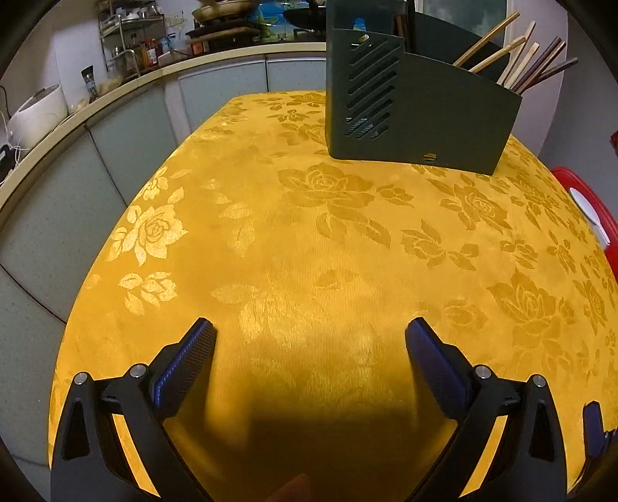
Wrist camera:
What's the depth of point 435,392 in this frame?
(A) 7.3 centimeters (B) 5.2 centimeters
Answer: (A)
What's the depth to point 233,256?
(A) 6.2 centimeters (B) 14.6 centimeters (C) 9.5 centimeters (D) 4.0 centimeters
Answer: (B)
I'm trying to tell which is farther from the camera, point 235,370 or point 218,60.
(A) point 218,60 (B) point 235,370
Answer: (A)
Of the two, point 458,178 and point 192,389, which is closest to the camera?
(A) point 458,178 (B) point 192,389
Answer: (B)
Checking: how far is point 217,174 from my camera right now?
(A) 12.3 centimeters (B) 20.6 centimeters (C) 7.4 centimeters (D) 34.5 centimeters
Answer: (B)
